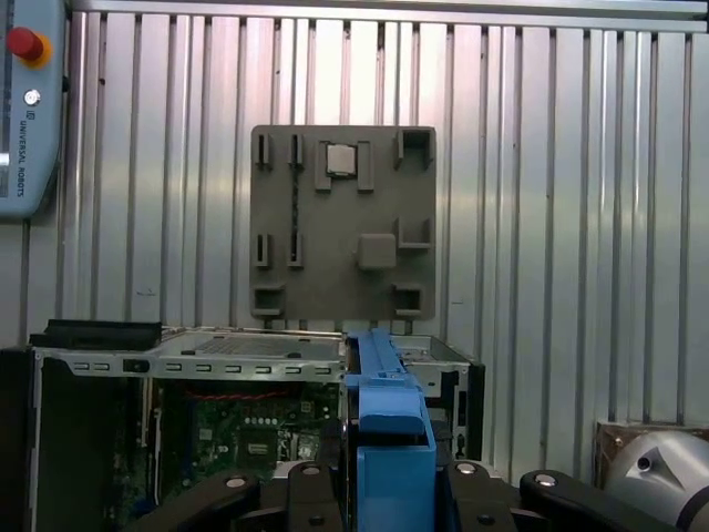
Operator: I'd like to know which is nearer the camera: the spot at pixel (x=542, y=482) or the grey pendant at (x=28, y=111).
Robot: The spot at pixel (x=542, y=482)
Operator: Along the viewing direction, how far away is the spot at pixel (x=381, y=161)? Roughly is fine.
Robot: 491 millimeters
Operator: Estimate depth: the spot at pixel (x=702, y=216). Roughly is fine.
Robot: 506 millimeters
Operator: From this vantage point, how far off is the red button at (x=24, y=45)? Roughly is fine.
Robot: 438 millimeters
